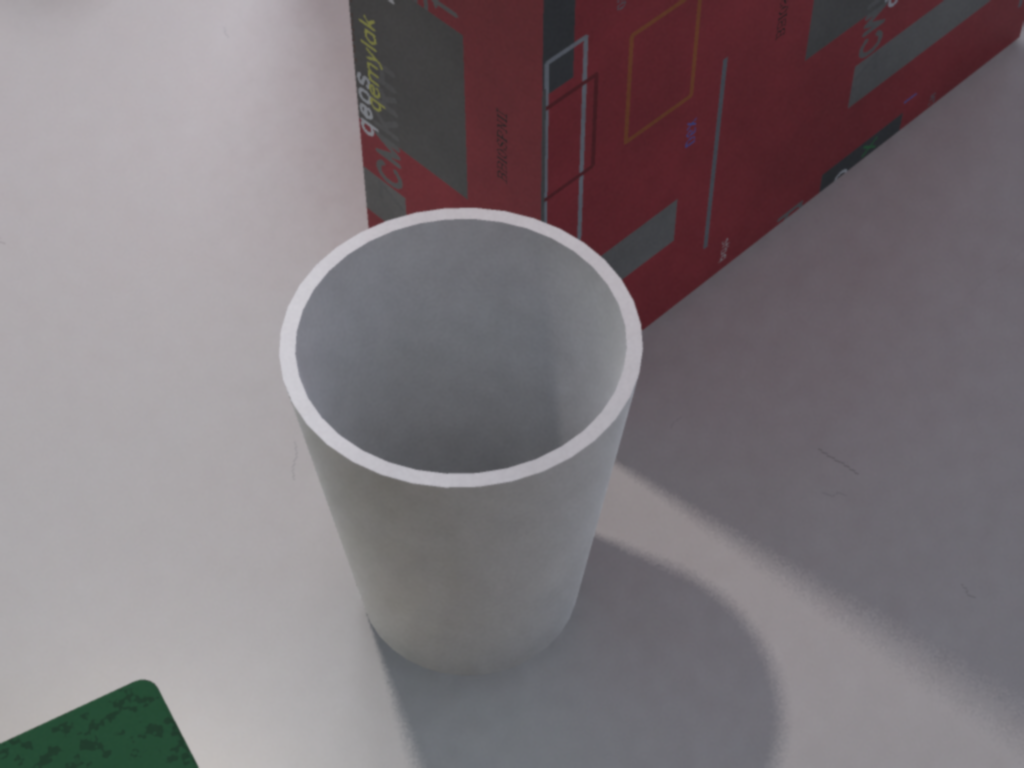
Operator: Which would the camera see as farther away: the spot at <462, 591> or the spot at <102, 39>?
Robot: The spot at <102, 39>
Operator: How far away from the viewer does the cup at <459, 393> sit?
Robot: 17.0 inches
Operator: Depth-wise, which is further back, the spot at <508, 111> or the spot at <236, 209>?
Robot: The spot at <236, 209>
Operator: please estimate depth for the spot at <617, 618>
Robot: 17.3 inches
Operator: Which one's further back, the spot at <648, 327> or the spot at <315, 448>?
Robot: The spot at <648, 327>
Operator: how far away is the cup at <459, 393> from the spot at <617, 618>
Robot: 2.4 inches
